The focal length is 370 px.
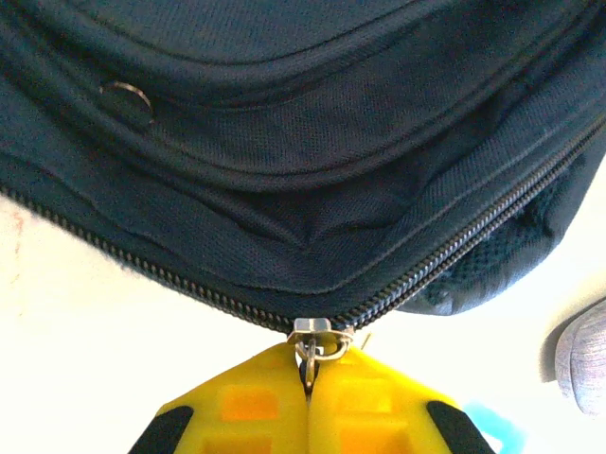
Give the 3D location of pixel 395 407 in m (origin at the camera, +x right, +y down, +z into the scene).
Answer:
(0.016, 0.032, 0.065)

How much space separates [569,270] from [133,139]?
0.860 ft

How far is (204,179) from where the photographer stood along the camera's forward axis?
122mm

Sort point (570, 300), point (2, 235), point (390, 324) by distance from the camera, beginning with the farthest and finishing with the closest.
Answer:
point (570, 300), point (390, 324), point (2, 235)

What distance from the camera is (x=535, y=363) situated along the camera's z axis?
230 millimetres

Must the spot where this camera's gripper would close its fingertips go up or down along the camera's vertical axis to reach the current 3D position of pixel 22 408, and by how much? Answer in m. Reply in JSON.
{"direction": "down", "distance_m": 0.027}

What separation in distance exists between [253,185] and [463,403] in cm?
17.5

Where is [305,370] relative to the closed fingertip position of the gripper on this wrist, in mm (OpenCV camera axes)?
(-1, -5, -17)

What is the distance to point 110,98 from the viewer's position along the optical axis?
0.115 meters

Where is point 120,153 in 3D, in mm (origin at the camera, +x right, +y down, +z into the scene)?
(-59, -23, 119)

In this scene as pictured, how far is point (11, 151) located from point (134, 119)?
0.113ft

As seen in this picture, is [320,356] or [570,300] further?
[570,300]

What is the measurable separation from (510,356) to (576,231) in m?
0.093

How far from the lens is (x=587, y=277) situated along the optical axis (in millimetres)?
246

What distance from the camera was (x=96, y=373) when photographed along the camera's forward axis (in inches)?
5.24

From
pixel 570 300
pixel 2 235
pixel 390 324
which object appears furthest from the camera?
pixel 570 300

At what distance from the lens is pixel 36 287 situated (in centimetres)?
12.5

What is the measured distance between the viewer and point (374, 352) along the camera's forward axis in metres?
0.181

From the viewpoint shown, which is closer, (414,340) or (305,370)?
(305,370)

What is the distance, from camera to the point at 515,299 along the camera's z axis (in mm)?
219

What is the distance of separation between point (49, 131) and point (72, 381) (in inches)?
3.38

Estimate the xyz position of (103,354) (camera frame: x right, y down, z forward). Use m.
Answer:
(-0.072, 0.046, 0.134)

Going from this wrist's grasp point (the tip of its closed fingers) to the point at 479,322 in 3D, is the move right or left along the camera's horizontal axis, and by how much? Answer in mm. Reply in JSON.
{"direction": "right", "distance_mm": 97}

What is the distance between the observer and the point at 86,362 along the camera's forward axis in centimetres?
13.2

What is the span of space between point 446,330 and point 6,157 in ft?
0.661

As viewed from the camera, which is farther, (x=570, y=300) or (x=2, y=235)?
(x=570, y=300)

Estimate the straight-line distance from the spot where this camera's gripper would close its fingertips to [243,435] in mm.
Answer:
35
